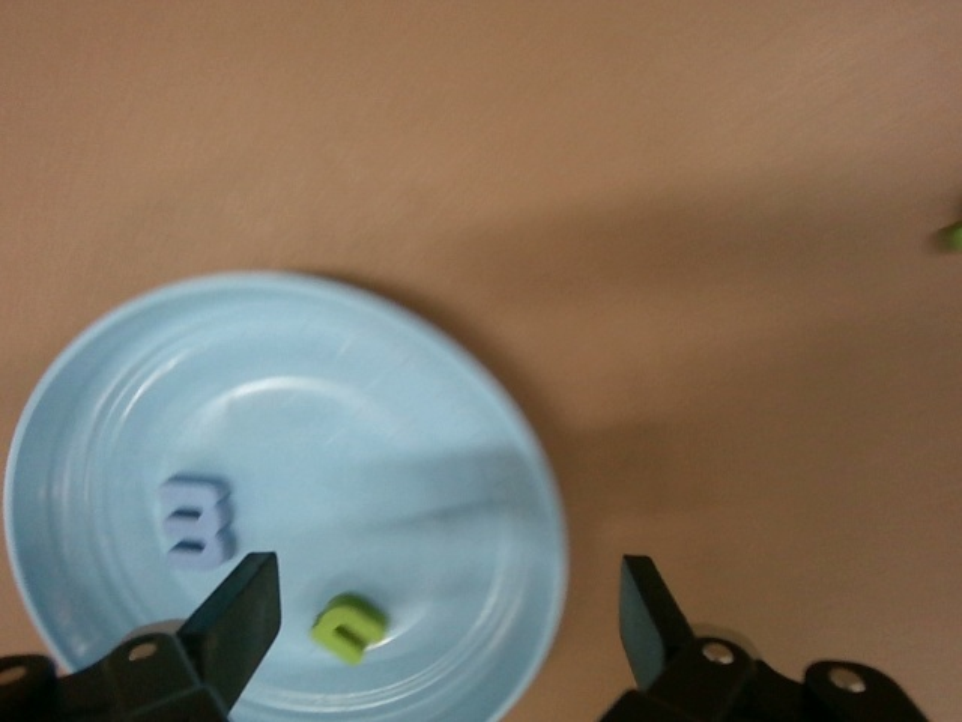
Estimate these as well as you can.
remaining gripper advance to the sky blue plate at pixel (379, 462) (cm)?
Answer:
5.4cm.
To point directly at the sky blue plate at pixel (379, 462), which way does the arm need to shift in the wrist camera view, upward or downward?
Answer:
Up.
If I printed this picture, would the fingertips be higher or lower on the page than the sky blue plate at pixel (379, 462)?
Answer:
Lower.
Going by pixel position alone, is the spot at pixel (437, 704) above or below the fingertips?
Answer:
Below.
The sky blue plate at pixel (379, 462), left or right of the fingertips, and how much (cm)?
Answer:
2.9cm left.
